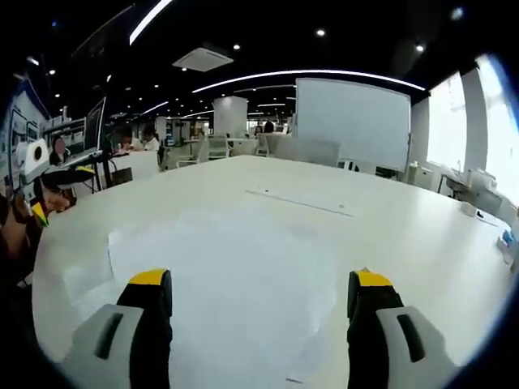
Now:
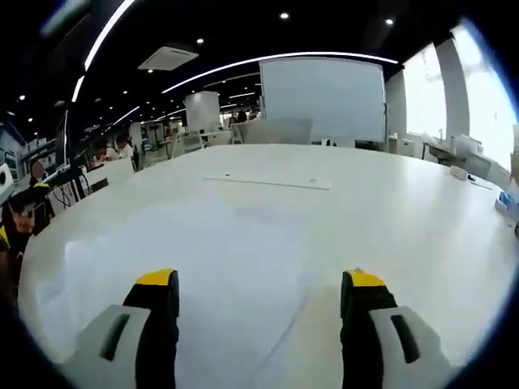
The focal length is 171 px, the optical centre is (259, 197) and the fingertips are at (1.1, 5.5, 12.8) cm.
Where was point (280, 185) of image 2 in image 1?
[309, 207]
